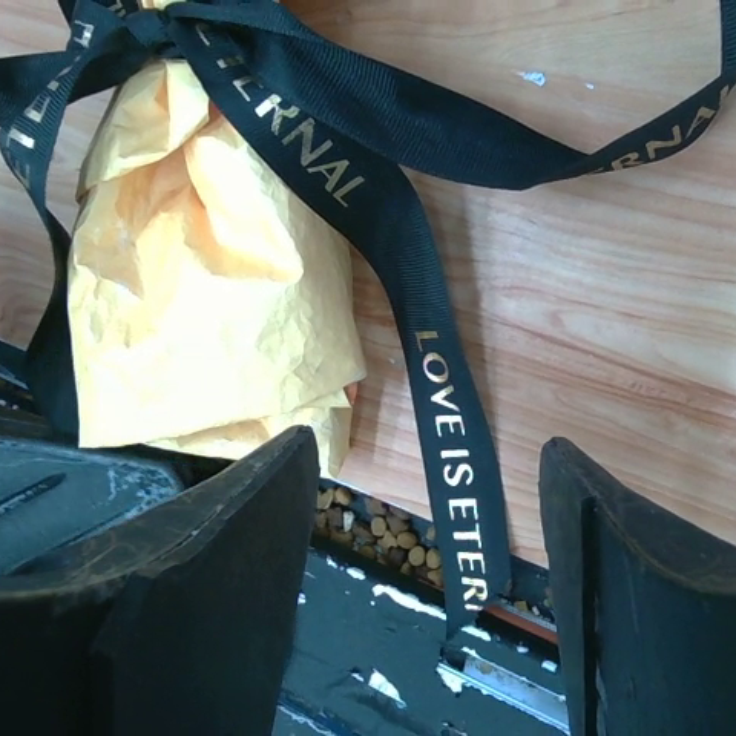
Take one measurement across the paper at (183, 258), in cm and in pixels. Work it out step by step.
True size ≈ 7.6 cm
Endpoints: (72, 246), (351, 278)
Apparent size = √((351 − 72)² + (278 − 246)²) = 281 px
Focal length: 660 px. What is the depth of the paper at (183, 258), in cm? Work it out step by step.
Distance from the camera = focal length × true size ÷ apparent size = 660 × 7.6 ÷ 281 = 17.9 cm
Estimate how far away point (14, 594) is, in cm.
4.8
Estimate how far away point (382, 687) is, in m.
0.23
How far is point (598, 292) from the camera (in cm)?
18.4
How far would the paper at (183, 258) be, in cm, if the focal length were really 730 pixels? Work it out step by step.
Distance from the camera = focal length × true size ÷ apparent size = 730 × 7.6 ÷ 281 = 19.7 cm
